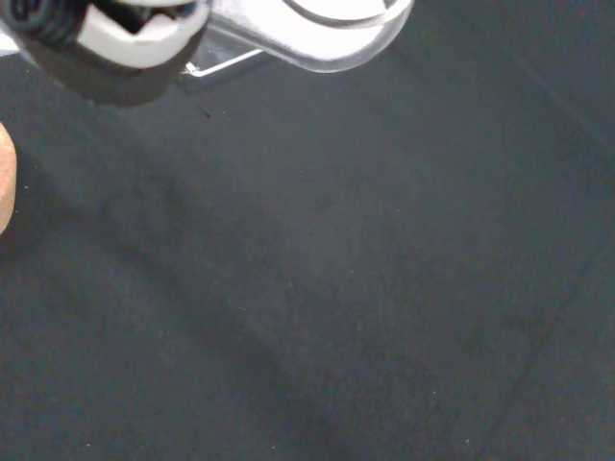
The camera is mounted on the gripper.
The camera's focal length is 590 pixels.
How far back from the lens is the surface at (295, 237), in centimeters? Somewhere near 33.6 cm.
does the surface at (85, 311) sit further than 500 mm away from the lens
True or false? false
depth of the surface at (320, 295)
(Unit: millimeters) Somewhere near 323 mm.
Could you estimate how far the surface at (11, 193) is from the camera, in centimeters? About 25.7 cm from the camera.
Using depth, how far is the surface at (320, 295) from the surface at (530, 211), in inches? Straight line: 8.3 in.
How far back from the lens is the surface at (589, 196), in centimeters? 49.3 cm from the camera.
